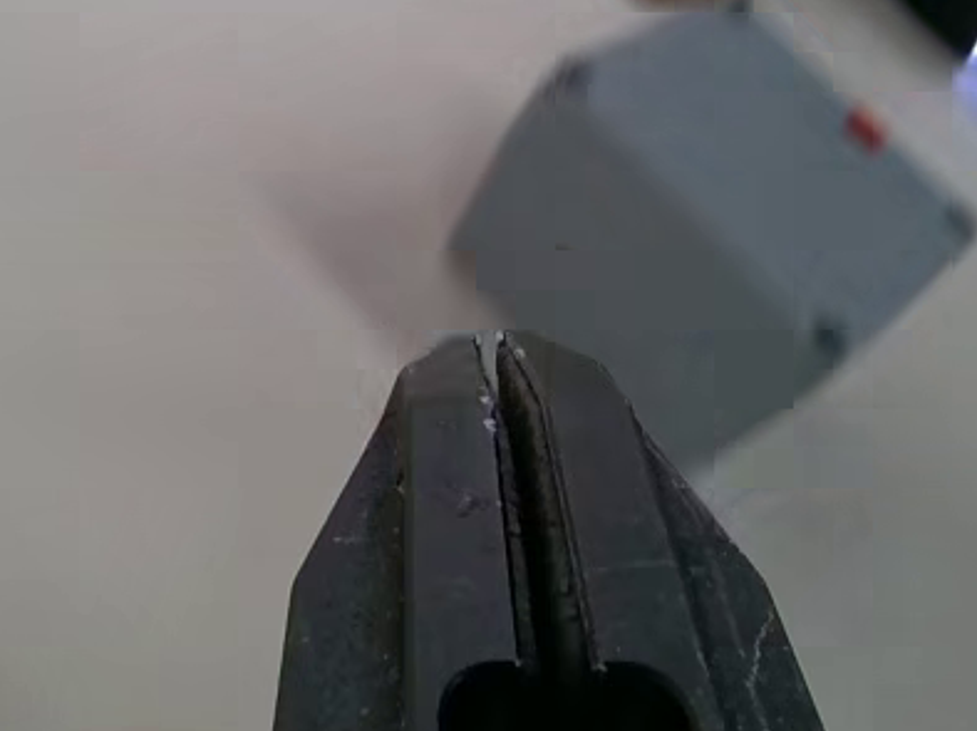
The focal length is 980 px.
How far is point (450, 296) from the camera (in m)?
0.23
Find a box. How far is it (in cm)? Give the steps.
Pixel: (712, 216)
Endpoints: (544, 83), (841, 361)
Size in the image = √((841 - 544)² + (361 - 83)²) = 407 px
True size ≈ 7.3 cm
Depth = focal length · true size / size in the image = 980 · 7.3 / 407 = 17.6 cm
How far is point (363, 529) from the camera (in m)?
0.07
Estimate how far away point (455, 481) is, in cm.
6.9
